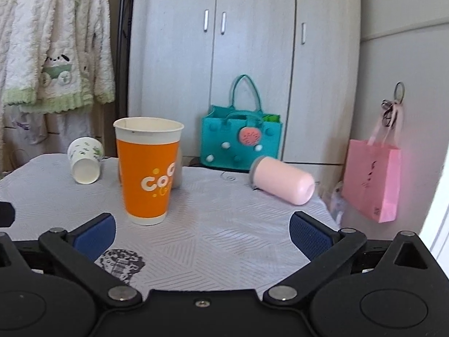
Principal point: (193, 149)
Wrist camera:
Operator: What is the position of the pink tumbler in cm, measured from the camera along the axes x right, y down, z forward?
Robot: [12.1, 3.7, 46.1]
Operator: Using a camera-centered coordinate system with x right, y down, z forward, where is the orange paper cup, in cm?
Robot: [-6.0, -1.4, 31.0]
